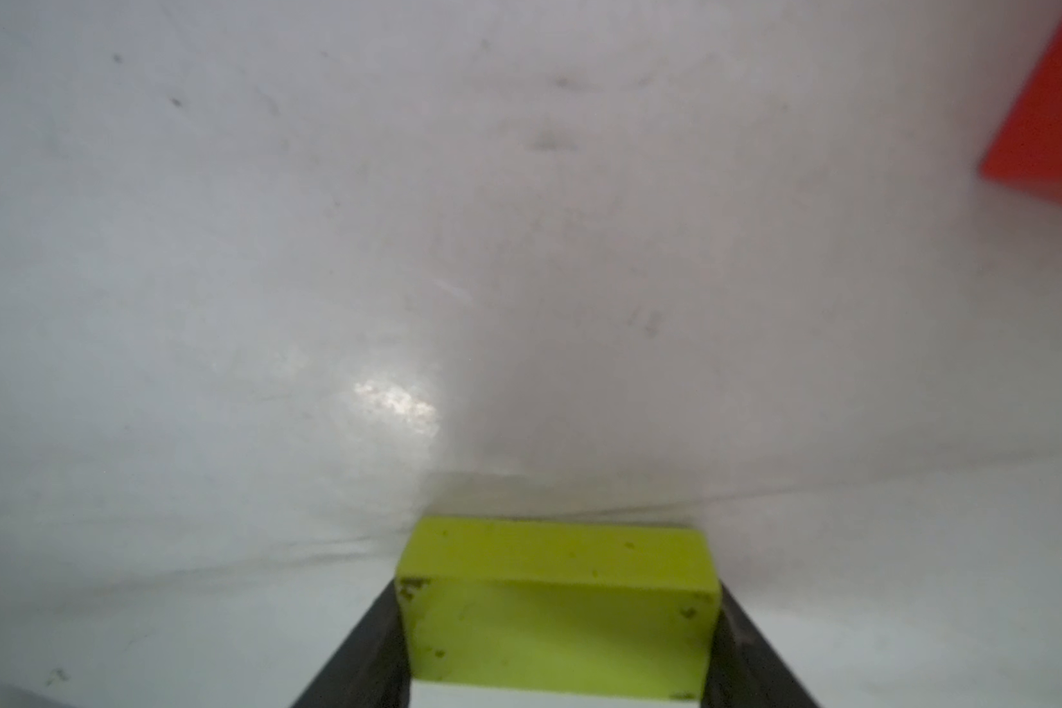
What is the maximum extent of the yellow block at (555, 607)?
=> 6.0 cm
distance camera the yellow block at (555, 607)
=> 8.1 cm
